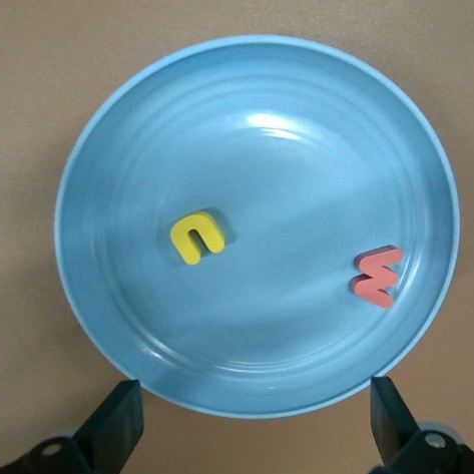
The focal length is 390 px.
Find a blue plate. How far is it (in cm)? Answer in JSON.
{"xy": [279, 135], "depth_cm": 19.4}
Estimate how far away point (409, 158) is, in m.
0.19
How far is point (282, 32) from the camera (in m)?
0.18
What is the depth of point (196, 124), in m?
0.19
